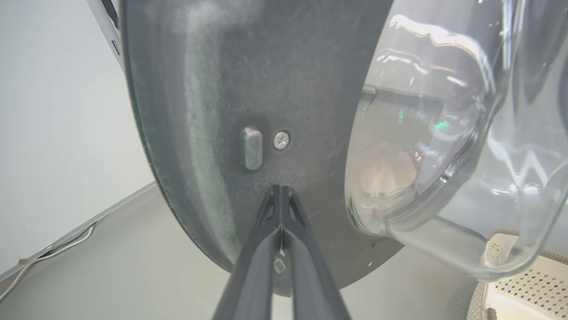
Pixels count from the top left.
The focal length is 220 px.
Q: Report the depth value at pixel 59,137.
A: 21.0 in
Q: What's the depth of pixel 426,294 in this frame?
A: 16.8 in
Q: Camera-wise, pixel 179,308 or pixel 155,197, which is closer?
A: Pixel 179,308
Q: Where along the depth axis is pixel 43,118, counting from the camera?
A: 19.8 in
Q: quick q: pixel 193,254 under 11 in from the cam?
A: No
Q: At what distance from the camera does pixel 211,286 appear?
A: 19.2 in
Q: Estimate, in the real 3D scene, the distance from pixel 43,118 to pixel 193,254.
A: 19.5 in
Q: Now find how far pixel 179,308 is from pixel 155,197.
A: 14.6 in
